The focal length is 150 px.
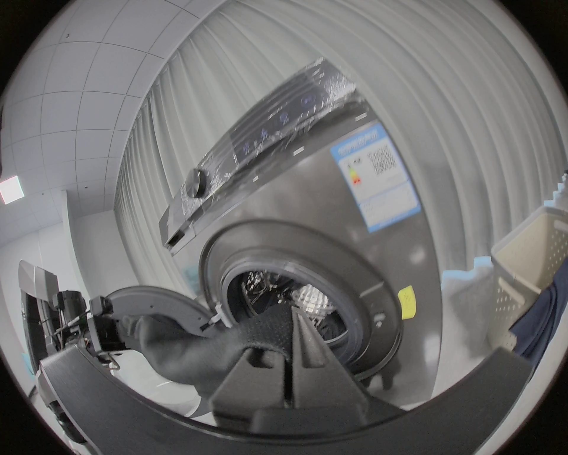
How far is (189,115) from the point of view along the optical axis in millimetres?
896

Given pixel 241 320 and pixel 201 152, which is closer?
pixel 241 320

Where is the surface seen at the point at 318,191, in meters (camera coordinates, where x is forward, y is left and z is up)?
(0.183, -0.041, 0.044)

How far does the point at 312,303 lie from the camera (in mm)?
597

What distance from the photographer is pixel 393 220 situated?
154 mm

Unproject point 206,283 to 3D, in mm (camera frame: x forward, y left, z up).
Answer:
(368, 208, -148)

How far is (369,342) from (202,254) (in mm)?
385

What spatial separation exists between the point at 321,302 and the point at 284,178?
559 mm

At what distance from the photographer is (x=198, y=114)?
859 millimetres

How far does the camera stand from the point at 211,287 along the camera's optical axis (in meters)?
0.367

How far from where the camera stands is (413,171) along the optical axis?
5.29 inches

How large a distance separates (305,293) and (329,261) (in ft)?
1.503

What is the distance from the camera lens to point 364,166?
0.504 feet

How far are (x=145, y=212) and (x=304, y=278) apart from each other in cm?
214.5

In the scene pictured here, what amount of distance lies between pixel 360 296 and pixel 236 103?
109.4 cm

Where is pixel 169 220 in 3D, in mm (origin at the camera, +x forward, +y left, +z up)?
(353, 307, 19)

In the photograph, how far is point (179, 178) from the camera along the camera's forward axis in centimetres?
105.0

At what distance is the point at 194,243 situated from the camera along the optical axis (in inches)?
12.76

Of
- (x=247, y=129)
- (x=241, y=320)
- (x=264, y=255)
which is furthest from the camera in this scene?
(x=241, y=320)

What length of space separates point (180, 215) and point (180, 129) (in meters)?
1.152

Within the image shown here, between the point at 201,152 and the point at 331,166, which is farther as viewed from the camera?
the point at 201,152

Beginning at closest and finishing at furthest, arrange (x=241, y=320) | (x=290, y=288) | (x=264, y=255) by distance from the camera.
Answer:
(x=264, y=255) < (x=241, y=320) < (x=290, y=288)

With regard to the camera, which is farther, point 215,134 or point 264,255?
point 215,134
